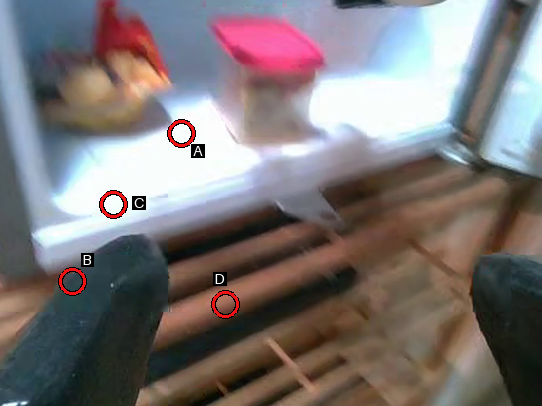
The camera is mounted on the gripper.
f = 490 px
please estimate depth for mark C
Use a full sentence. Mark C sits 27.9 centimetres from the camera.
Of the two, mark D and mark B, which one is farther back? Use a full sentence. Between mark D and mark B, the one lying at greater depth is mark D.
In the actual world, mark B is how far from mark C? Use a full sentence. Between mark B and mark C, the distance is 21.3 centimetres.
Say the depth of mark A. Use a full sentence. The distance from the camera to mark A is 34.5 centimetres.
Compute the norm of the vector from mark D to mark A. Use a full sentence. A string stretched from mark D to mark A would measure 12.3 centimetres.
